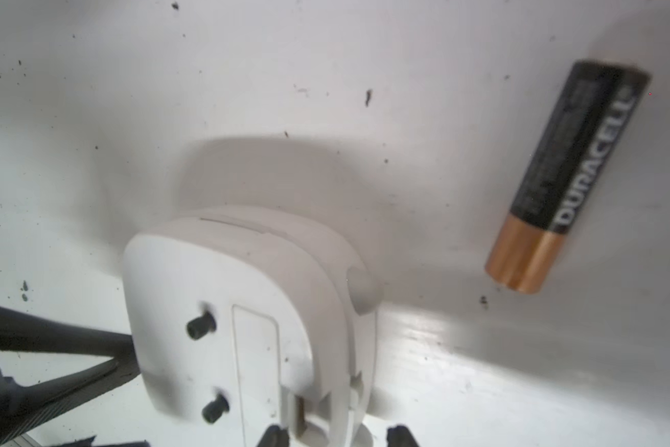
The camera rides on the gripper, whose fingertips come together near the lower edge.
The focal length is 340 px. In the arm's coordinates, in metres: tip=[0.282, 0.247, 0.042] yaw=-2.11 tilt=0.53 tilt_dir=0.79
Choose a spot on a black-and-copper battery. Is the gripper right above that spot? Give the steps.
Black-and-copper battery: at (604, 87)
Where the gripper would land: (353, 411)
Error right in the picture ~ 0.046 m
Error up in the picture ~ 0.085 m
Picture right, in the arm's axes = (cos(yaw), sin(yaw)) = (cos(-2.11), sin(-2.11)) = (-0.513, -0.858)
Picture up, in the arm's axes = (-sin(yaw), cos(yaw)) = (0.858, -0.513)
Move = error right * picture right + error up * picture up = 0.046 * (-0.513, -0.858) + 0.085 * (0.858, -0.513) = (0.049, -0.083) m
New position = tip + move = (0.282, 0.247) + (0.049, -0.083) = (0.331, 0.164) m
Distance to move = sqrt(0.049**2 + (-0.083)**2) = 0.096 m
Lined up (within 0.02 m)? 0.096 >= 0.02, so no
